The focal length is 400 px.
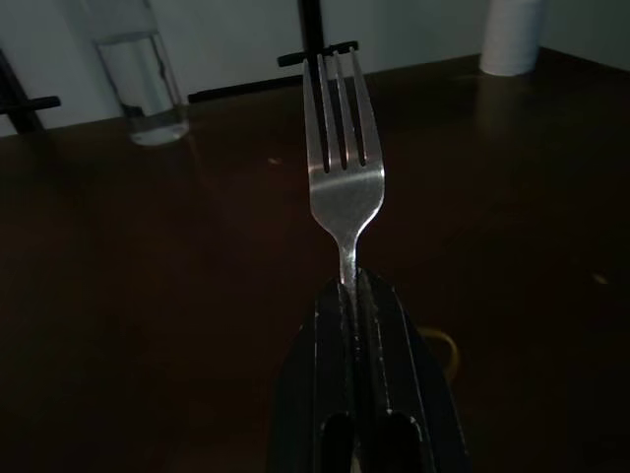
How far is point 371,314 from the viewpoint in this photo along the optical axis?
0.09 meters

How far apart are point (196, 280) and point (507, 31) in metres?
0.52

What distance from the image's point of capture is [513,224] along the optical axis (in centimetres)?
28.0

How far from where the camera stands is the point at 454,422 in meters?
0.07

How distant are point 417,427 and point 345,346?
19 mm

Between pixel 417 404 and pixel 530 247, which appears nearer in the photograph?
pixel 417 404

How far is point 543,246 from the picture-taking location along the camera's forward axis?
0.26 meters

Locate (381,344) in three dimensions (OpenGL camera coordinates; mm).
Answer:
(12, -21, -77)

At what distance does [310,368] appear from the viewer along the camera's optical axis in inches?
2.95

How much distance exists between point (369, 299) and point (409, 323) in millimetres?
11

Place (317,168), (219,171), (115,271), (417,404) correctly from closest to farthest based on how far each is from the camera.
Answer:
(417,404) < (317,168) < (115,271) < (219,171)

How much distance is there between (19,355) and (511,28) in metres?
0.62

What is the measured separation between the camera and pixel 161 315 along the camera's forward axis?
243mm

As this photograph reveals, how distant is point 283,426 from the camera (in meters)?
0.07

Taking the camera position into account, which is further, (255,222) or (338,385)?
(255,222)

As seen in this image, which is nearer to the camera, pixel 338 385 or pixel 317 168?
pixel 338 385

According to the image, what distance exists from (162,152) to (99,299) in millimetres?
252

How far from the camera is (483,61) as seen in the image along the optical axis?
58.1 centimetres

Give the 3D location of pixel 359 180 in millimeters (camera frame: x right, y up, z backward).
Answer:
(12, 16, -120)

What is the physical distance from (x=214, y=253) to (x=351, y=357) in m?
0.23

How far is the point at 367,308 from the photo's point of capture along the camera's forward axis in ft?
0.28

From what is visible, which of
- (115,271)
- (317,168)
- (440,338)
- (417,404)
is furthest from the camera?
(115,271)

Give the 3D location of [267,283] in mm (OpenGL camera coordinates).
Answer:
(-33, -30, -257)
